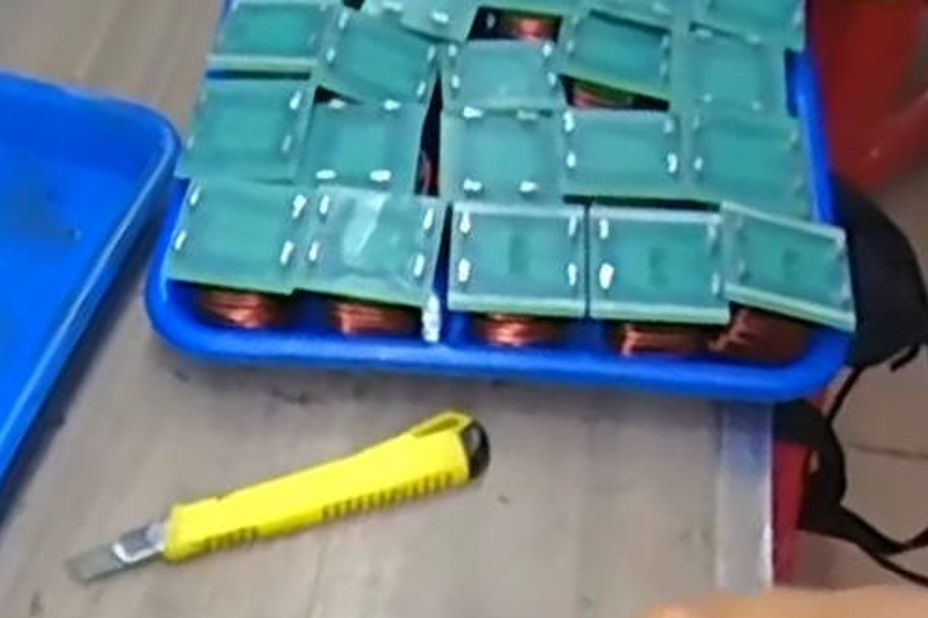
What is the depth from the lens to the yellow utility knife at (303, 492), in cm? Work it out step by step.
Opposite edges: (71, 577), (489, 437)
Actual span across the view: about 14.6 cm
Span in pixels = sqrt((489 - 71)^2 + (577 - 437)^2) = 441 px
Focal length: about 1290 px
Distance from the camera = focal length * actual span / span in pixels = 1290 * 14.6 / 441 = 42.7 cm
